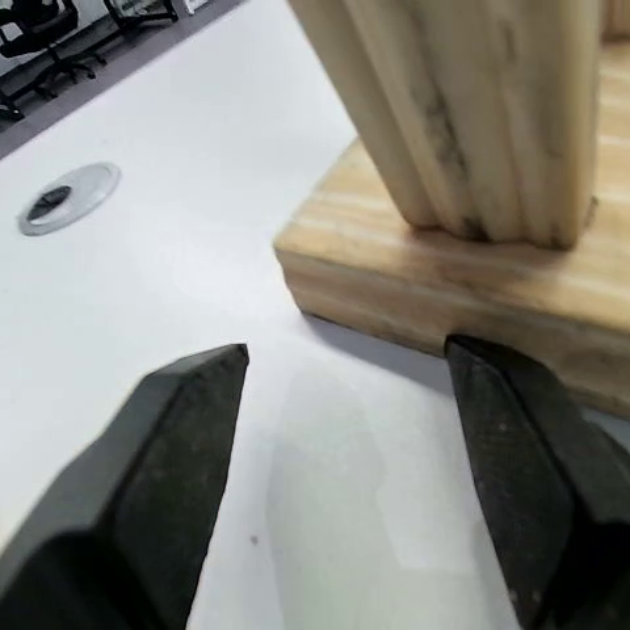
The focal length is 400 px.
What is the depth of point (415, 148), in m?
0.08
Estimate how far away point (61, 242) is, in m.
0.22
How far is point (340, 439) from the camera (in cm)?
10.8
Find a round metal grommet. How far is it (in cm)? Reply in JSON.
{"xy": [68, 200], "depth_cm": 24.5}
